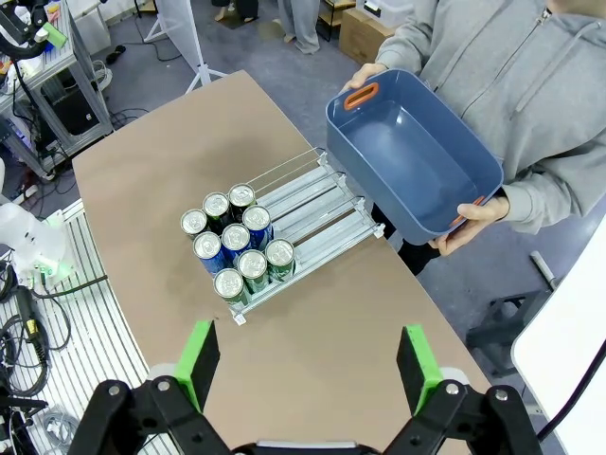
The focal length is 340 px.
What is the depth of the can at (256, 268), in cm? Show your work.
Real size ~ 4.6 cm
Endpoints: (242, 276), (266, 264)
Apparent size = sqrt((266 - 242)**2 + (276 - 264)**2) = 27 px
Depth = focal length * real size / apparent size = 340 * 4.6 / 27 = 57.9 cm
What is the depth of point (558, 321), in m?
0.701
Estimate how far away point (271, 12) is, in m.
2.436
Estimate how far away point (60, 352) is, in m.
0.740
